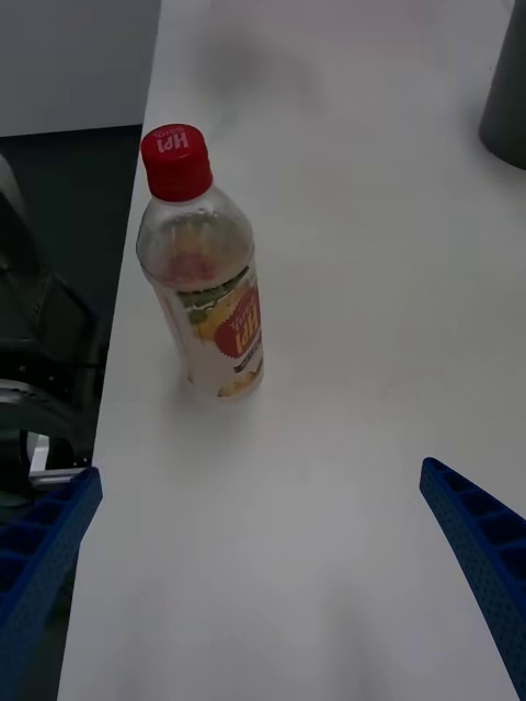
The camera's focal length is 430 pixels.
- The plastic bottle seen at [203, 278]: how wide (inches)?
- 2.4 in
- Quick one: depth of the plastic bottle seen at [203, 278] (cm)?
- 23.1 cm
